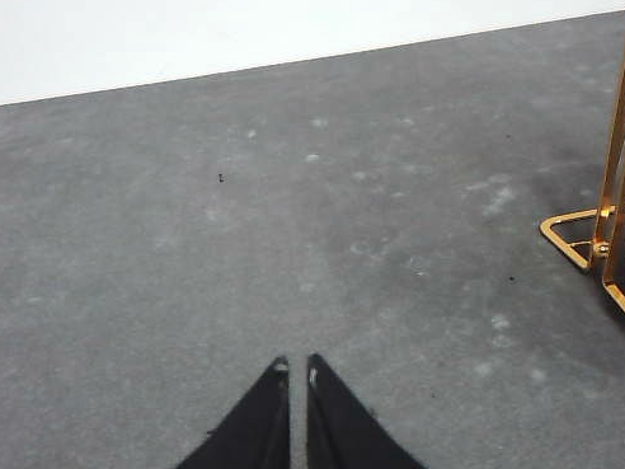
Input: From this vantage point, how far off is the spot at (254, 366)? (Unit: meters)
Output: 0.288 meters
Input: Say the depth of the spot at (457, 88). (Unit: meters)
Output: 0.567 meters
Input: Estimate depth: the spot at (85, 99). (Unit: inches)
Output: 26.1 inches
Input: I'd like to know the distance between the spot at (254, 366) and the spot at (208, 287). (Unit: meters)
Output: 0.074 meters
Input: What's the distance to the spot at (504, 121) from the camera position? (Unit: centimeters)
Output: 49.4 centimeters
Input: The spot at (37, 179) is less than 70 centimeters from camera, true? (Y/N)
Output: Y
